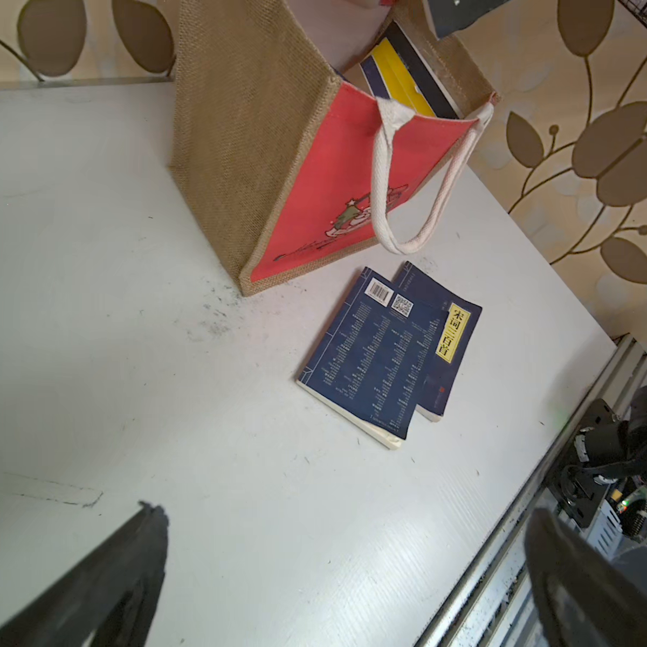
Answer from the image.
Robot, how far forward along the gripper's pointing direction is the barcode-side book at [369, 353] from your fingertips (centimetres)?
About 29.9 cm, forward only.

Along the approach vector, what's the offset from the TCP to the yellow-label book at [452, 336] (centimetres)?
Around 36.3 cm forward.

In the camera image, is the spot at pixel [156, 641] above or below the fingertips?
In the camera image, the spot at pixel [156, 641] is below the fingertips.

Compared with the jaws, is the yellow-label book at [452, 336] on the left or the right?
The answer is right.

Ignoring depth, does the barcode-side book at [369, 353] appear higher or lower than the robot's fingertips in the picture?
The barcode-side book at [369, 353] is higher in the picture.

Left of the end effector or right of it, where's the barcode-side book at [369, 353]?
From what I can see, right.

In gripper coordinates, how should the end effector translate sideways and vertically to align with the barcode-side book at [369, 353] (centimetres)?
Shift 2.6 cm right and 13.4 cm down.

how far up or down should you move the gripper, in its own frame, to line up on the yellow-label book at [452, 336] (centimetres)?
Go 14.7 cm down.

